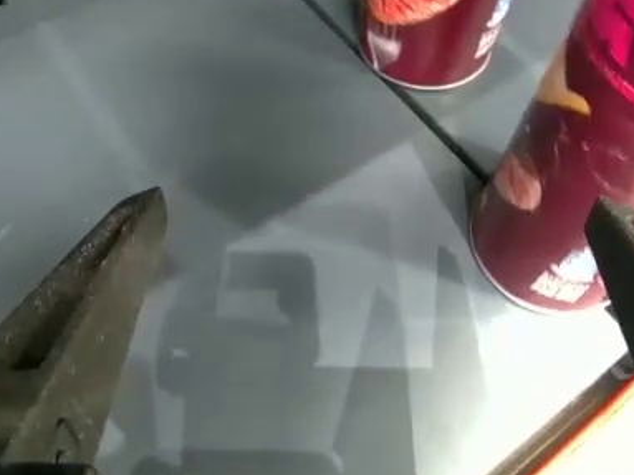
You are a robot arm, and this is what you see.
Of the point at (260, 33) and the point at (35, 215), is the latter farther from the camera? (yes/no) No.
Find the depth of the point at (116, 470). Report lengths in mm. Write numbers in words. One hundred eighty-one millimetres.
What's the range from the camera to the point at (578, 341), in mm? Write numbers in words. Two hundred two millimetres.
